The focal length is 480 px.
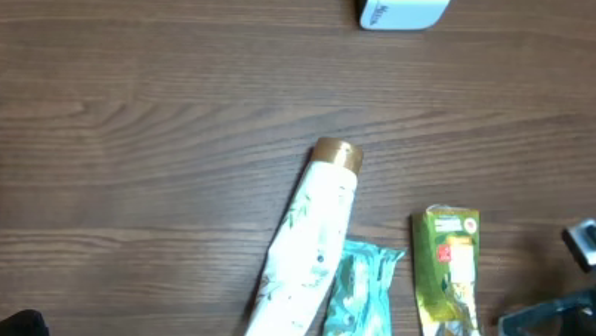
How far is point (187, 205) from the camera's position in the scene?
1.513 ft

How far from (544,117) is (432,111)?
0.444 feet

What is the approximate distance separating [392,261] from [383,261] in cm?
1.0

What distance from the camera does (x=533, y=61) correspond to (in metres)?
0.556

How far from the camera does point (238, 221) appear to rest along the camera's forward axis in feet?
1.529

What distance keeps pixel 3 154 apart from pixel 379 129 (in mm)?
368

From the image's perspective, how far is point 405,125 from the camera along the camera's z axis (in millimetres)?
515

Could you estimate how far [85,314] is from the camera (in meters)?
0.428

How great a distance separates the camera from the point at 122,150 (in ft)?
1.515

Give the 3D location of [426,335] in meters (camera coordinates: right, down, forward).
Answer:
(0.124, 0.162, 0.464)

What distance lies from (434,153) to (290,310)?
22.8 cm

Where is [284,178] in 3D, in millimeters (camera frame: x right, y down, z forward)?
(-14, 10, 482)

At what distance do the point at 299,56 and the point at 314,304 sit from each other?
25.3 cm

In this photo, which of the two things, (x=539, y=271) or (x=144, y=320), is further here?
(x=539, y=271)

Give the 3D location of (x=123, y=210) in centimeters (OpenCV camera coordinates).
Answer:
(-16.5, 4.0, 45.1)

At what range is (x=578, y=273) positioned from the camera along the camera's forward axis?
0.513 meters

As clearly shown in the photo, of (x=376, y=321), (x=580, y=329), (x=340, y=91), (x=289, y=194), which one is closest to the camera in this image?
(x=580, y=329)

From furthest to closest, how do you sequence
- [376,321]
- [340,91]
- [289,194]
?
[340,91] → [289,194] → [376,321]

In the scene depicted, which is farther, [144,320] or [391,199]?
[391,199]

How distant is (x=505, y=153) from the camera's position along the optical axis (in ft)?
1.728

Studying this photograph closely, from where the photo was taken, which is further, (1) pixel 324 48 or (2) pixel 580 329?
(1) pixel 324 48

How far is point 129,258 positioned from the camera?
44.3cm

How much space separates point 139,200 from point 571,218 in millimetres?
455
